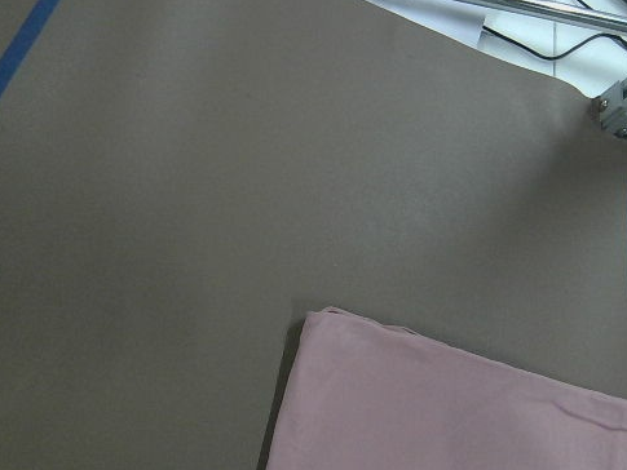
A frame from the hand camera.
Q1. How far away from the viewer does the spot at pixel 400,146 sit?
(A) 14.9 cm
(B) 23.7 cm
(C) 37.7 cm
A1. C

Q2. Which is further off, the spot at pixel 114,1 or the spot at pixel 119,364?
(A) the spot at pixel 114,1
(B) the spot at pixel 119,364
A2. A

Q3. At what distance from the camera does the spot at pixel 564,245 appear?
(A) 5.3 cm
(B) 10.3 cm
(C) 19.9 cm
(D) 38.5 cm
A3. D

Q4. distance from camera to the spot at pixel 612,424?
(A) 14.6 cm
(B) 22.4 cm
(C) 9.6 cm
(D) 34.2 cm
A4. D

